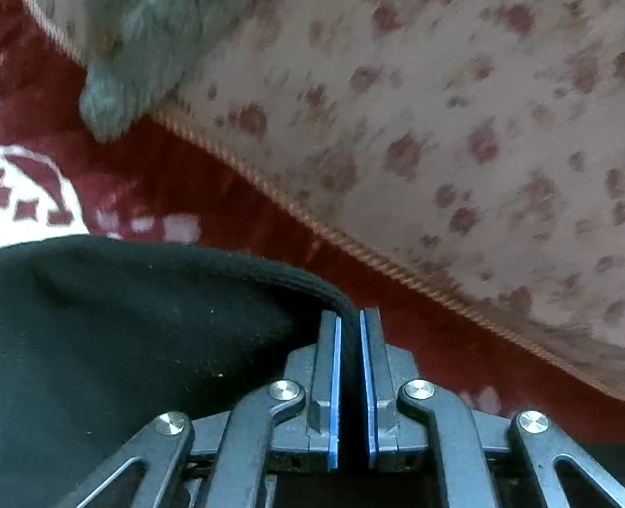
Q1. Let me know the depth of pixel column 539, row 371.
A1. about 288 millimetres

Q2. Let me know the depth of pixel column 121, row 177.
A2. about 239 millimetres

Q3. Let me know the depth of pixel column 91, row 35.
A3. about 229 millimetres

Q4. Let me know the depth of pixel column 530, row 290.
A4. about 266 millimetres

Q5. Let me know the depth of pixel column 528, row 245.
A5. about 254 millimetres

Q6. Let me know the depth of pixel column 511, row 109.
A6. about 225 millimetres

